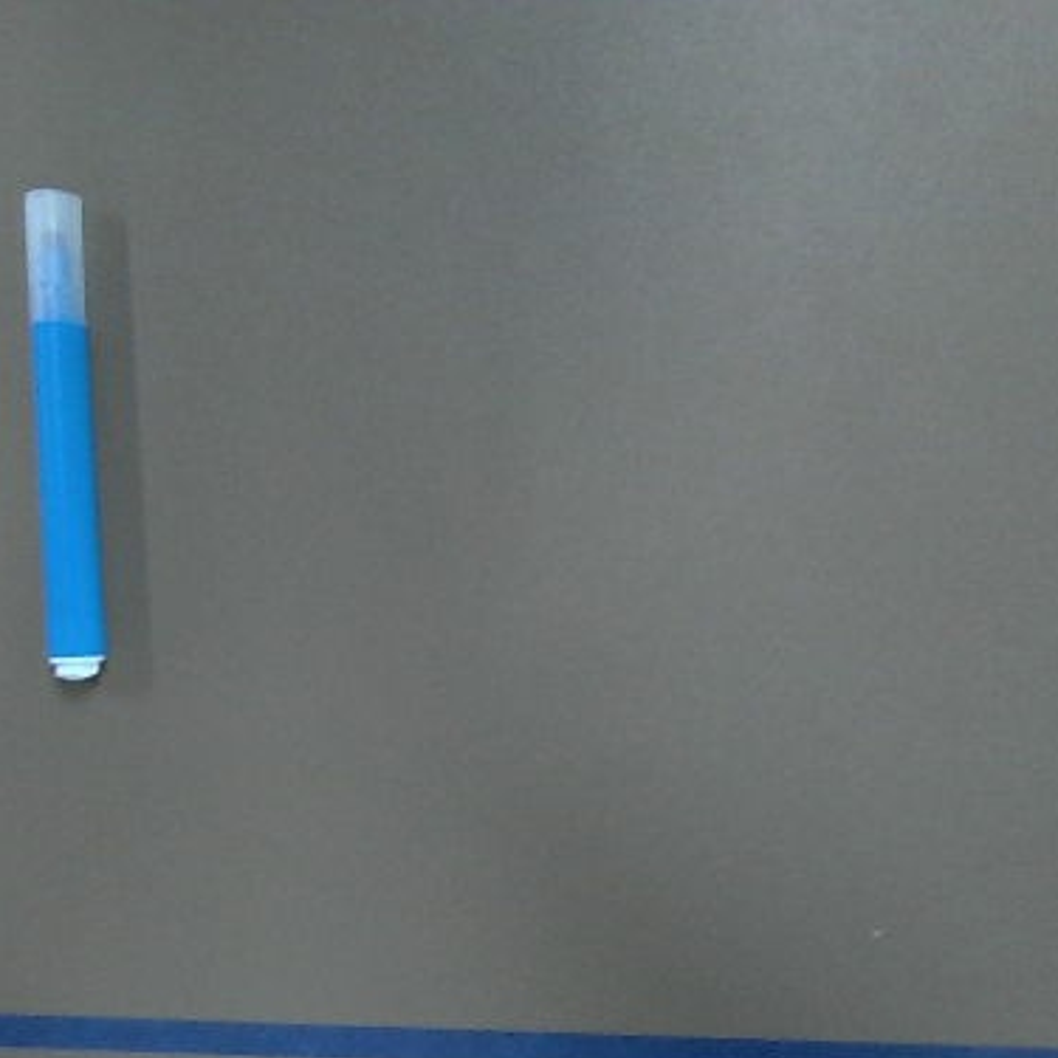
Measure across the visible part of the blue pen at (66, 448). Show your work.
Actual span ~ 13.3 cm
Endpoints: (53, 189), (78, 679)
Apparent span = sqrt((78 - 53)**2 + (679 - 189)**2) = 491 px
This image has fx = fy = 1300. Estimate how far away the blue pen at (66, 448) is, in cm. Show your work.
Depth = focal length * actual span / apparent span = 1300 * 13.3 / 491 = 35.2 cm
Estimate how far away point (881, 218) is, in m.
0.335
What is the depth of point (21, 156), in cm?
36.5
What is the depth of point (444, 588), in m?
0.355
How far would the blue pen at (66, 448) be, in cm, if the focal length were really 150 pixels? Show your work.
Depth = focal length * actual span / apparent span = 150 * 13.3 / 491 = 4.1 cm
